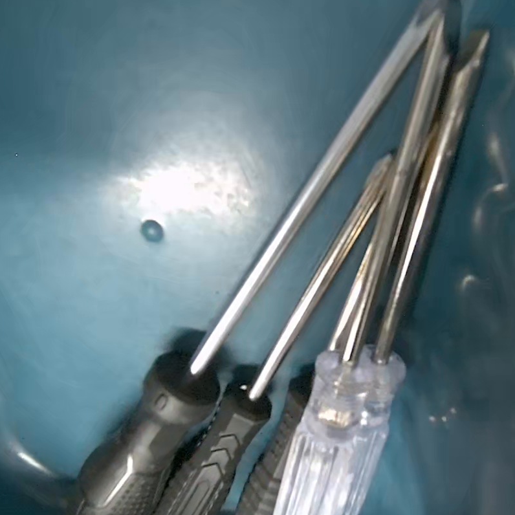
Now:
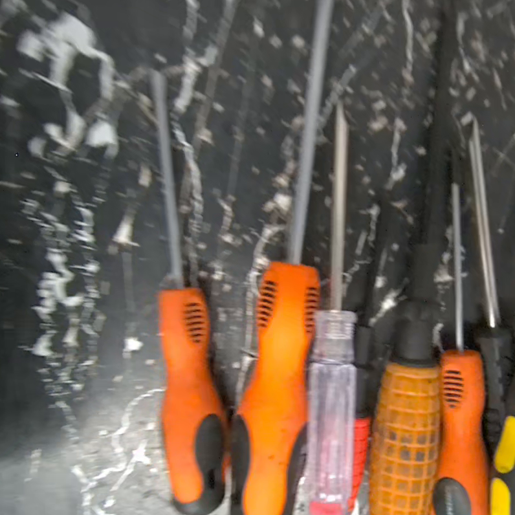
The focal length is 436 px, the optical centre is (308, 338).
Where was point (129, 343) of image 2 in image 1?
out of view
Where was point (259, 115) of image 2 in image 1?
out of view
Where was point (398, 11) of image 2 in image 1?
out of view
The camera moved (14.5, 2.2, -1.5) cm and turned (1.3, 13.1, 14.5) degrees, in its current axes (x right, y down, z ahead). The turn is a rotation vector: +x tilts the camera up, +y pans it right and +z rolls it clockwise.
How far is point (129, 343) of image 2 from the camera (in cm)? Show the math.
In image 1: out of view, so can't triangulate
Estimated depth ~ 17.8 cm
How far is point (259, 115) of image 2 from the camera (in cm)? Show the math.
In image 1: out of view, so can't triangulate
Estimated depth ~ 15.9 cm
